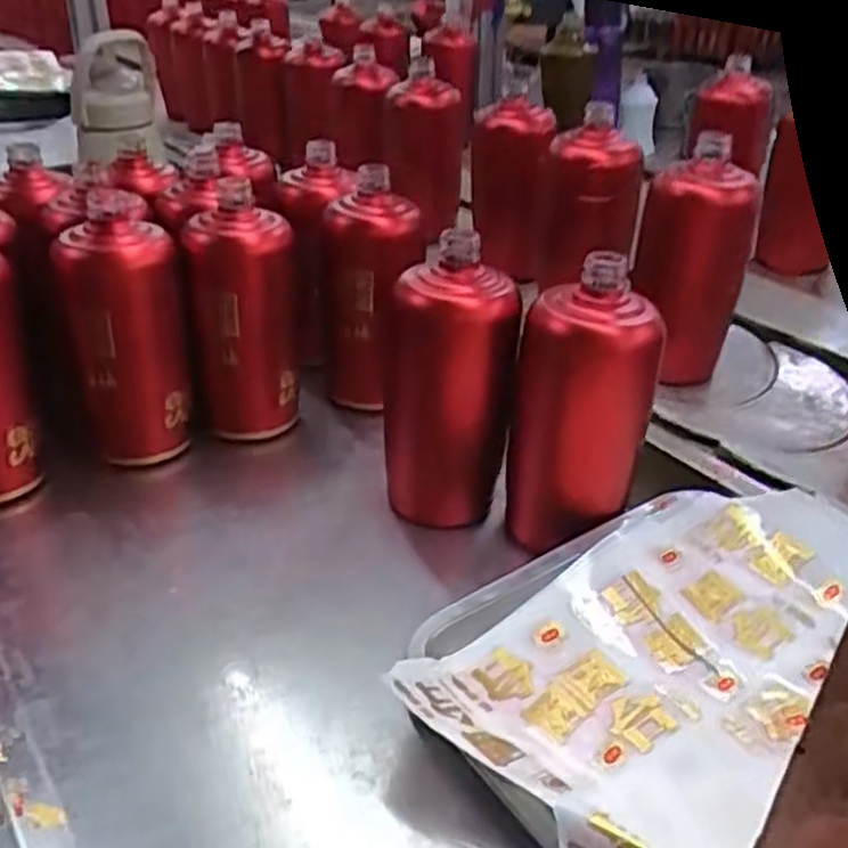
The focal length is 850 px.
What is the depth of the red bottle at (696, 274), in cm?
67.5
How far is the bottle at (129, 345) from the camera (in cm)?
60.6
